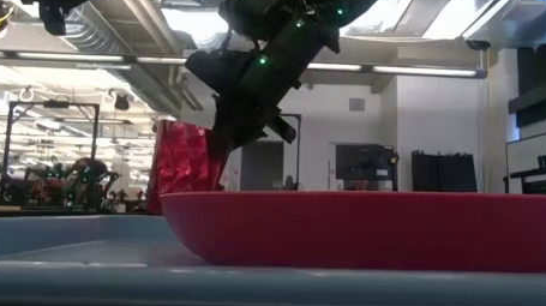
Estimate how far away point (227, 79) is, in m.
0.410
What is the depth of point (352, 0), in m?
0.458
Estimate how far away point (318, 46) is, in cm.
47.7
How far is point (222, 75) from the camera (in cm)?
40.5
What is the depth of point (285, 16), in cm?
49.8
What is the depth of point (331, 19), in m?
0.484
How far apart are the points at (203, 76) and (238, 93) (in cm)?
4.1
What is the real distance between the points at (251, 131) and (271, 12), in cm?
14.7
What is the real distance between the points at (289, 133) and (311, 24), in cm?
14.5
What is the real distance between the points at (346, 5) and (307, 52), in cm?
7.0
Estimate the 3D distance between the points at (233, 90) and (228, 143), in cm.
8.3
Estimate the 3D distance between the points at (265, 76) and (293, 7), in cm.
10.2
